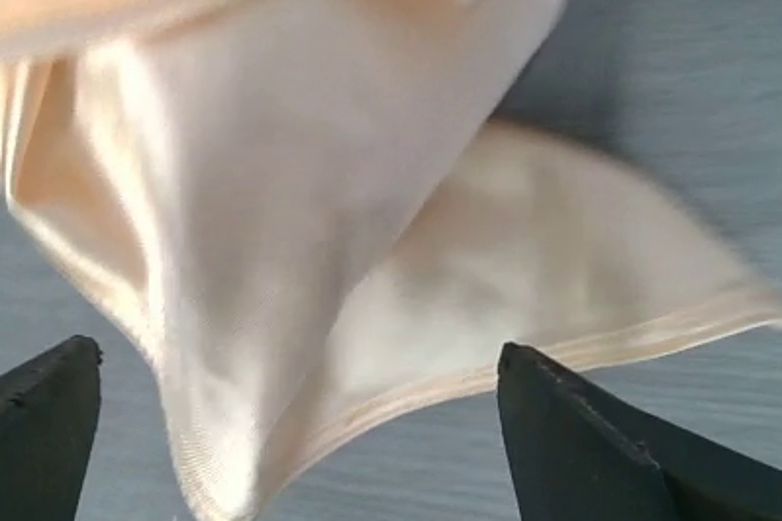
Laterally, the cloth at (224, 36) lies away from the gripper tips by 14mm to the left.
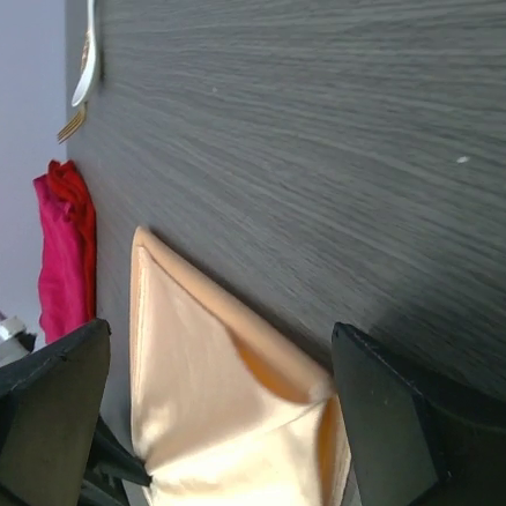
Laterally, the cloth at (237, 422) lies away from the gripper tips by 8mm to the right.
